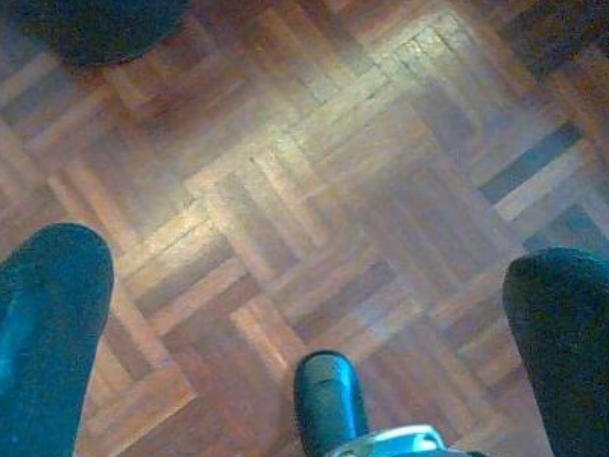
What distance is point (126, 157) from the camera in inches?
26.48

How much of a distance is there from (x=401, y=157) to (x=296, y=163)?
4.45 inches

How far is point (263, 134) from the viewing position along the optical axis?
2.205 ft

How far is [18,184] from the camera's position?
0.671m

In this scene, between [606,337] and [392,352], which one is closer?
[606,337]

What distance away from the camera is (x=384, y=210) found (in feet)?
2.172

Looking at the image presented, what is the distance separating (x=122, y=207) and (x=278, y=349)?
0.232m

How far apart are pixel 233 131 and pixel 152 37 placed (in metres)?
0.133

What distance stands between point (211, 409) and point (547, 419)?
58.8cm

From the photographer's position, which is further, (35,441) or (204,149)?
(204,149)

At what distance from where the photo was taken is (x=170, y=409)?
0.642 m

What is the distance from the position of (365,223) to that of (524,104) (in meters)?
0.216

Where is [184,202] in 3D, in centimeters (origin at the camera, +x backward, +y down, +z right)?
(-66.6, -2.8, -13.3)

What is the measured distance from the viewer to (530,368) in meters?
0.099

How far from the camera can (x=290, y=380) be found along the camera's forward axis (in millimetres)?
644

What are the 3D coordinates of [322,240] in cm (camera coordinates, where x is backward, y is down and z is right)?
(-66.0, 1.3, 1.7)

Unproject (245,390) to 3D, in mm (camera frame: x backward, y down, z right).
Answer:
(-644, 172, -64)

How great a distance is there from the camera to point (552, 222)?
661mm

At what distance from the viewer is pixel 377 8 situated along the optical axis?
2.247 feet
